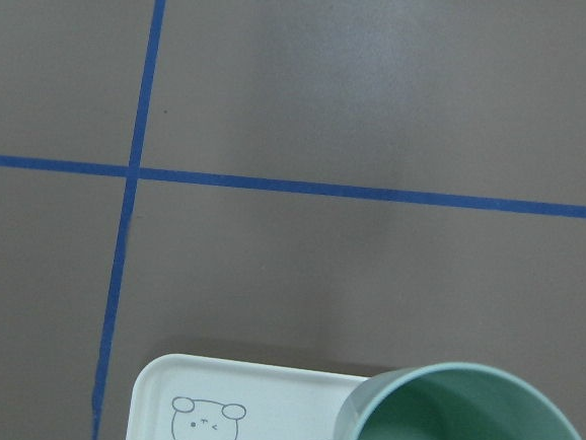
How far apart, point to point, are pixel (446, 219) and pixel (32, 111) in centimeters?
about 37.7 centimetres
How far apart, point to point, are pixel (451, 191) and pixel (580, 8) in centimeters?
about 19.7 centimetres
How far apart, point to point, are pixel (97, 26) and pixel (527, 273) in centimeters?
about 43.3 centimetres
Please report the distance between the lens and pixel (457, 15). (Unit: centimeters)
about 40.5 centimetres
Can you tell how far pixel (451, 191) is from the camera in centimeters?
about 38.8 centimetres
